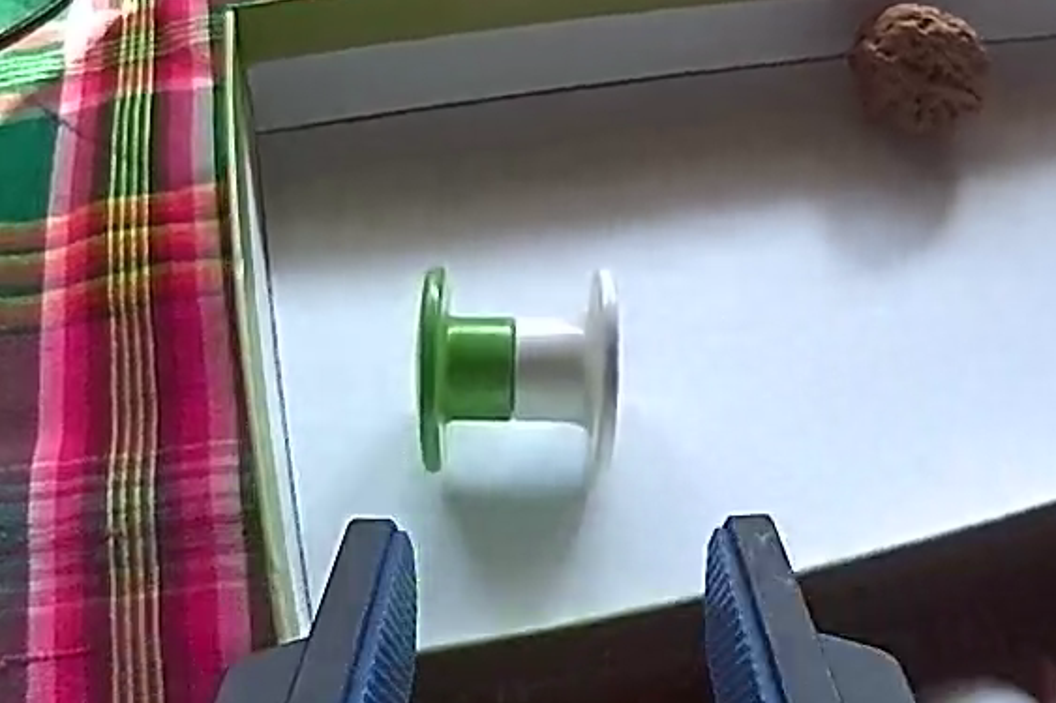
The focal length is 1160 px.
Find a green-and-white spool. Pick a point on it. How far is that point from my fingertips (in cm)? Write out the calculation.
Where the fingertips would meet: pixel (552, 558), depth: about 13.1 cm
Green-and-white spool: pixel (477, 368), depth: about 17.7 cm
Forward = object depth - fingertip depth = 17.7 - 13.1 = 4.6 cm
Right of the fingertips: about -1.2 cm
Down from the fingertips: about -1.8 cm
Total distance = sqrt(forward^2 + right^2 + down^2) = sqrt(4.6^2 + (-1.2)^2 + (-1.8)^2) = 5.1 cm
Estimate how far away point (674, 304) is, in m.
0.222
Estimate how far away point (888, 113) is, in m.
0.251
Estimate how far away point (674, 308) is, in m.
0.221
